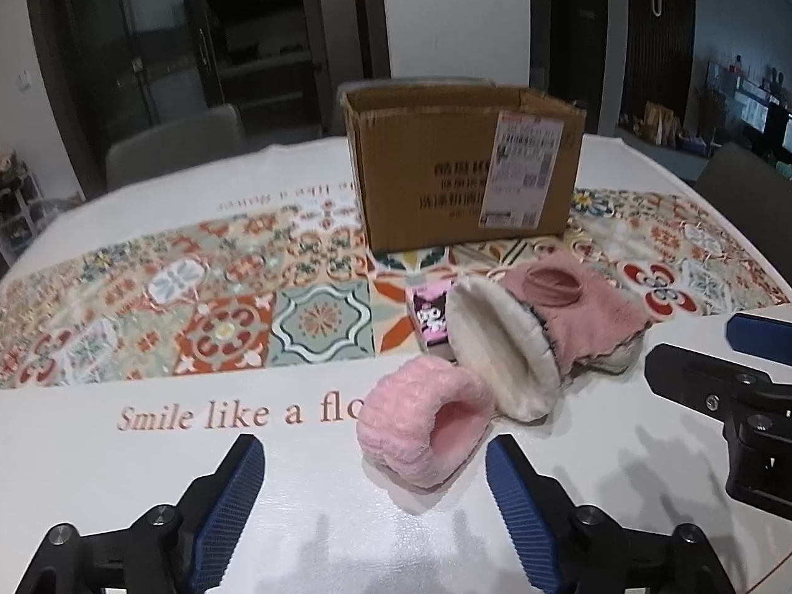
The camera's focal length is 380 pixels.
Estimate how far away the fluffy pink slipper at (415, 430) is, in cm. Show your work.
Actual span ~ 6.7 cm
Edges: (392, 470), (454, 366)
Span in pixels = sqrt((454 - 392)**2 + (470 - 366)**2) = 121 px
Distance = focal length * actual span / span in pixels = 380 * 6.7 / 121 = 21.0 cm
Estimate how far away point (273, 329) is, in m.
0.334
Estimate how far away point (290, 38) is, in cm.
261.3
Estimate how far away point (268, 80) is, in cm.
266.2
